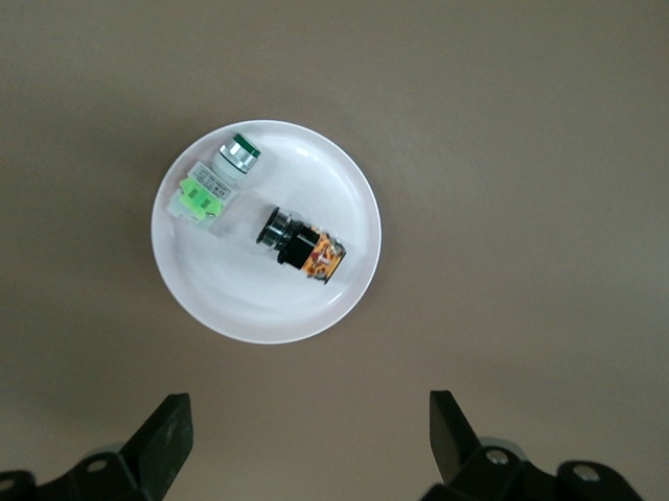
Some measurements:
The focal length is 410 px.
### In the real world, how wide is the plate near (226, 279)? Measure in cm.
I'd estimate 18.4 centimetres.

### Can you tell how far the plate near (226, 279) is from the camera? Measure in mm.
349 millimetres.

